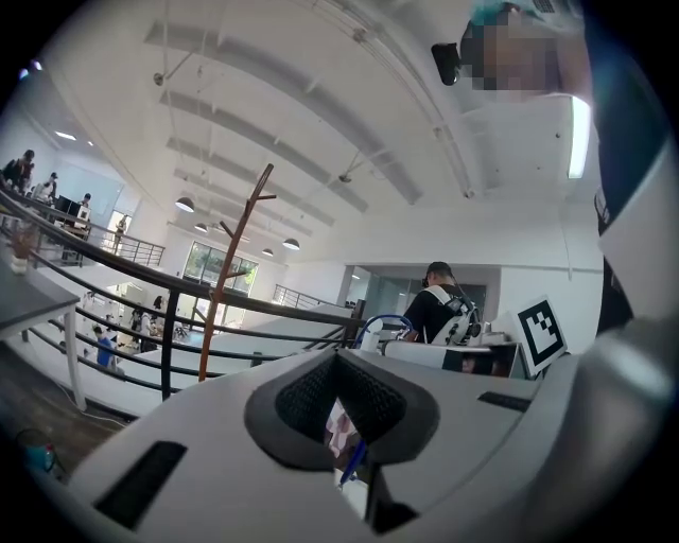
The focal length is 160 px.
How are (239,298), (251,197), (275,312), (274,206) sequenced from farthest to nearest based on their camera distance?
1. (274,206)
2. (275,312)
3. (239,298)
4. (251,197)

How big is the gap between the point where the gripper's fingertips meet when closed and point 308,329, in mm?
2954

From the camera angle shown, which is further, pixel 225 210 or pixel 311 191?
pixel 225 210

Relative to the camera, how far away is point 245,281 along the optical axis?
6.249 metres

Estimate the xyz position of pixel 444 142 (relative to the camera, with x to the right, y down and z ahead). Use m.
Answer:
(1.359, -1.666, 1.496)

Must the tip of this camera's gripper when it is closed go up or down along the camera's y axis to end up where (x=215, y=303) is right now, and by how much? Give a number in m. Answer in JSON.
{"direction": "down", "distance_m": 0.078}

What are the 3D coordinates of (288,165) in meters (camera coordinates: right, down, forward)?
(-1.125, -2.387, 3.128)

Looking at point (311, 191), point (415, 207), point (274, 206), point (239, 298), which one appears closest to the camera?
point (239, 298)

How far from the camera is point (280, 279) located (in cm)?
655.1

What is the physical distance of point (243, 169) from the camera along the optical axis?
3439mm

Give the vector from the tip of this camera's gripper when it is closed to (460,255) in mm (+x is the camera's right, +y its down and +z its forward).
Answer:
(1991, -329, 2118)

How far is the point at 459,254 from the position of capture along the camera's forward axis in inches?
88.24

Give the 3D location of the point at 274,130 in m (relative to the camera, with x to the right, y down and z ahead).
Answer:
(-1.177, -2.606, 2.266)

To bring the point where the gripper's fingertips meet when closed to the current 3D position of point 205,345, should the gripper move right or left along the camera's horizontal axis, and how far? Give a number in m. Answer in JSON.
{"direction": "left", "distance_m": 0.569}

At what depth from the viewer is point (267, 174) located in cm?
66.7

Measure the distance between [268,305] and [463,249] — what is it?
283.8cm

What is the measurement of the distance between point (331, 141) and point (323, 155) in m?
0.425

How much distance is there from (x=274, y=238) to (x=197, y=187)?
3.543m

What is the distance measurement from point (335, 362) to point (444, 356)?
0.100 meters

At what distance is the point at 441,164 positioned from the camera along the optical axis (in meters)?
2.025

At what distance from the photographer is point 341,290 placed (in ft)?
14.226

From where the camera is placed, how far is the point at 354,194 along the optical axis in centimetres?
360.4

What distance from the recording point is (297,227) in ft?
18.368

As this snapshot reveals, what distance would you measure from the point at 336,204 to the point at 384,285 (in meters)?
3.080

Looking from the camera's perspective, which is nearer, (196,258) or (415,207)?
(415,207)

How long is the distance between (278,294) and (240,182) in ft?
14.384

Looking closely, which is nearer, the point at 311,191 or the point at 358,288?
the point at 311,191
